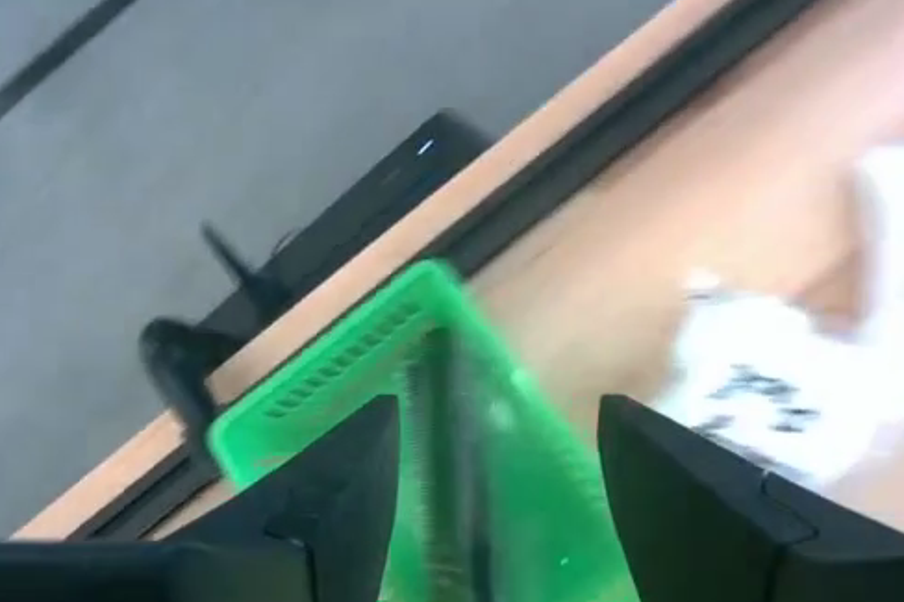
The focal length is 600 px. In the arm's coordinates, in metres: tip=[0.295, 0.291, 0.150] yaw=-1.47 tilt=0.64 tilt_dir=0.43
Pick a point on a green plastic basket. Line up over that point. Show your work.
Green plastic basket: pixel (571, 601)
Going straight down, the gripper lands at: (557, 446)
Gap right in the picture ~ -0.001 m
Gap up in the picture ~ -0.059 m
Picture right, in the arm's axes = (cos(yaw), sin(yaw)) = (cos(-1.47), sin(-1.47)) = (0.101, -0.995)
Picture up, in the arm's axes = (-sin(yaw), cos(yaw)) = (0.995, 0.101)
Move = gap right * picture right + gap up * picture up = -0.001 * (0.101, -0.995) + (-0.059) * (0.995, 0.101) = (-0.059, -0.005) m
Goal = tip + move = (0.295, 0.291) + (-0.059, -0.005) = (0.236, 0.286) m
Distance to move = sqrt((-0.059)**2 + (-0.005)**2) = 0.059 m
Lined up before moving (within 0.02 m)? 0.059 >= 0.02, so no
